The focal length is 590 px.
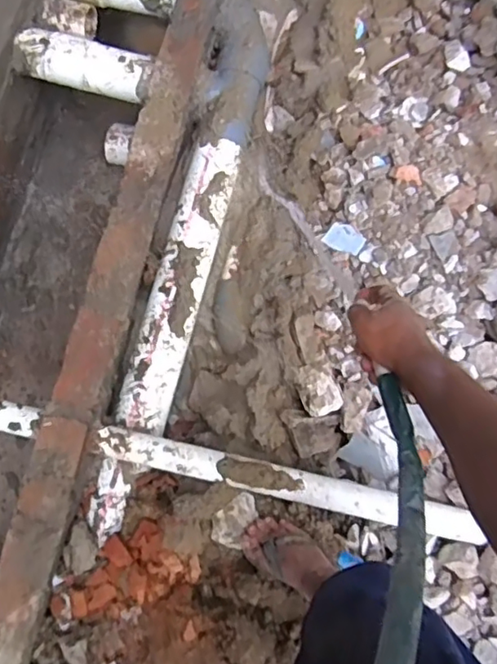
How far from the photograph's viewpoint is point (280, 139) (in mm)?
1356

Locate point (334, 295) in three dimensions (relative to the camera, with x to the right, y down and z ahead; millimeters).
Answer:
(186, -86, 1279)

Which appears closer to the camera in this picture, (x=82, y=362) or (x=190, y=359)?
(x=82, y=362)

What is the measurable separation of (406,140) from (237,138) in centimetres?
38.6

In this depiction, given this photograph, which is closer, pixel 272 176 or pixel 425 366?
pixel 425 366

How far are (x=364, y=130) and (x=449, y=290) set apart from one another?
406mm

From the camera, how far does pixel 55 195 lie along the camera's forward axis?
166.8 cm

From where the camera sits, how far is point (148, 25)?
1.719 meters

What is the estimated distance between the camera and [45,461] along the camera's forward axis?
1200mm

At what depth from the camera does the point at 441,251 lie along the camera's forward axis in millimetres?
1201

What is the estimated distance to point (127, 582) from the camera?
1245mm

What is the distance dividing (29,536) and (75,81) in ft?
3.269

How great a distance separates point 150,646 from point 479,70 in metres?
1.396

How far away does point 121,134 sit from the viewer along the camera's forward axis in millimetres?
1526

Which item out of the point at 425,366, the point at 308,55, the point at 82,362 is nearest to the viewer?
the point at 425,366

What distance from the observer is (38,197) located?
165.9cm

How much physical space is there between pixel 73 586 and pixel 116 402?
369 millimetres

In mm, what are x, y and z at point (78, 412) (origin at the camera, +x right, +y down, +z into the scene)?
(-339, 153, 1200)

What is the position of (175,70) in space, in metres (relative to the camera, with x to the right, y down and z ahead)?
(-0.166, -0.595, 1.263)

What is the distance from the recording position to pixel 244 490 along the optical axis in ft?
4.150

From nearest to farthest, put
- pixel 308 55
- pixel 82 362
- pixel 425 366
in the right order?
pixel 425 366 → pixel 82 362 → pixel 308 55

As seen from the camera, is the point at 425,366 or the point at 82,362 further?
the point at 82,362

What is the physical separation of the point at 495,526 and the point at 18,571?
1019 mm
